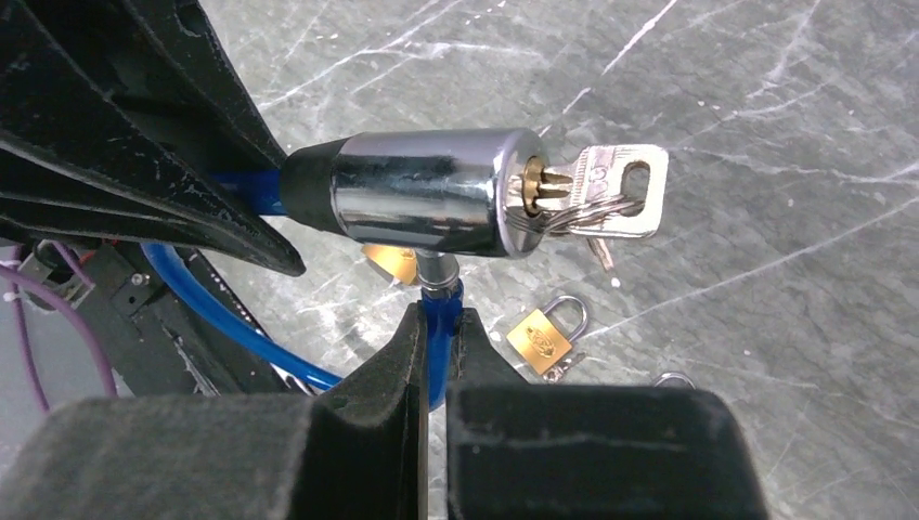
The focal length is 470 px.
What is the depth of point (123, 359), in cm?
39.6
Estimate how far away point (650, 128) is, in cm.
34.6
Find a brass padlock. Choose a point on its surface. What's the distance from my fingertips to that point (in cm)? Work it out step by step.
Where the fingertips would meet: at (449, 317), depth ~ 14.9 cm
Brass padlock: at (538, 340), depth ~ 33.1 cm
Forward = object depth - fingertip depth = 33.1 - 14.9 = 18.2 cm
Right of the fingertips ~ 5.5 cm
Down from the fingertips ~ 4.0 cm
Total distance = sqrt(forward**2 + right**2 + down**2) = sqrt(18.2**2 + 5.5**2 + 4.0**2) = 19.4 cm
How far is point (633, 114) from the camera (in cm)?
34.9
